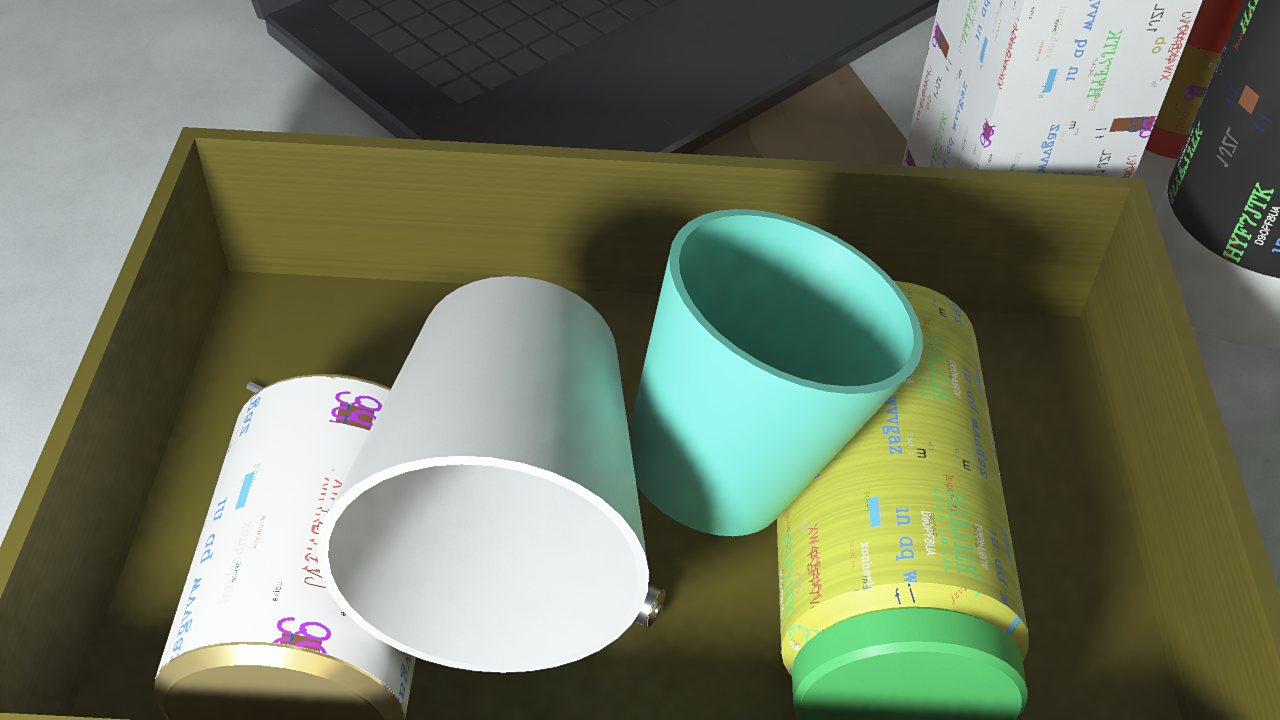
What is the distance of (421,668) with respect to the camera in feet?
1.507

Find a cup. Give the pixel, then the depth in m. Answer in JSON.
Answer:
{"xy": [493, 528], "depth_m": 0.436}

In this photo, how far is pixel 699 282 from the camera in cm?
43.1

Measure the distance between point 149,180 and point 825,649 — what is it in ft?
1.313

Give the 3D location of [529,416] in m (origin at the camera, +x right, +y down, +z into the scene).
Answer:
(-0.030, 0.015, 0.365)

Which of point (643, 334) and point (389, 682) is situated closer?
point (389, 682)

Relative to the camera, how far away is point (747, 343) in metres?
0.453

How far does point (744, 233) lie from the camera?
42.8 centimetres

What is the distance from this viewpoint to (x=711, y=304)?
0.441 m

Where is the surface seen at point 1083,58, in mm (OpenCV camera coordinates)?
(167, -113, 511)

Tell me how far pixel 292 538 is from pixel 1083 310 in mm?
350

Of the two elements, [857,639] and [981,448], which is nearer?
[857,639]

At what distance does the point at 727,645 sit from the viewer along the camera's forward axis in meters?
0.469

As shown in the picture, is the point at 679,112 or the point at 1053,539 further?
the point at 679,112

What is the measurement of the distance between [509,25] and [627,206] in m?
0.200

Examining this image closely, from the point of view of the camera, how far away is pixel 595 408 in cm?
38.6

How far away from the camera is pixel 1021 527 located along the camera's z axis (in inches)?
20.01

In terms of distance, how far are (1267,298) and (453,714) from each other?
1.211ft
